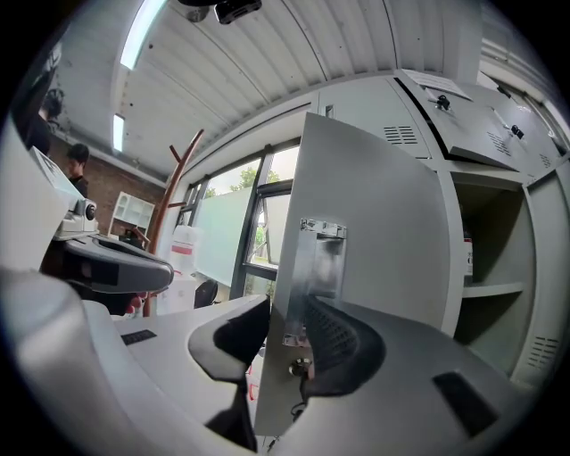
Prompt: Locate a door and estimate the distance from the camera (inches). (Use NOT_FOUND if it's out of view.)
Response: (x=374, y=232), 5 inches

Prompt: How far from the camera would you say the surface at (x=245, y=273) is? A rough figure will do.
Response: 55 inches

Prompt: For this image, determine the depth of the metal handle plate. A rough figure will do. (Use NOT_FOUND if it's out of view.)
Response: 4 inches

Prompt: Where along the depth axis is the surface at (x=177, y=241), counting from the camera? A rough figure will do.
Response: 42 inches

